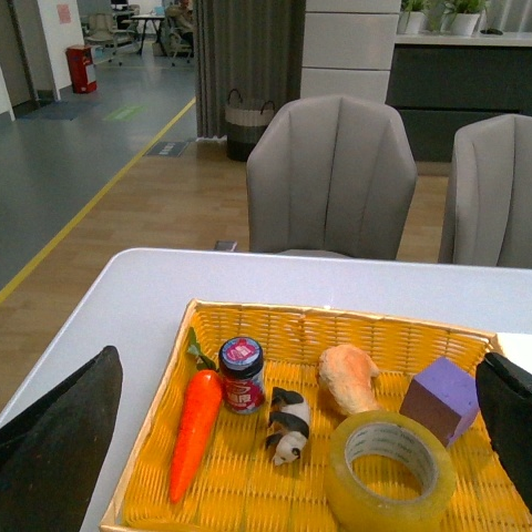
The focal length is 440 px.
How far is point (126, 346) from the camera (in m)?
0.610
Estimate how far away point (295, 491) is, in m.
0.414
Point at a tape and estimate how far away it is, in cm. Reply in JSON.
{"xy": [391, 435], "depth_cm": 42.4}
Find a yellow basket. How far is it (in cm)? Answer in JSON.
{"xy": [238, 492], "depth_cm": 41.2}
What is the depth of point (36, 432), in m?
0.071
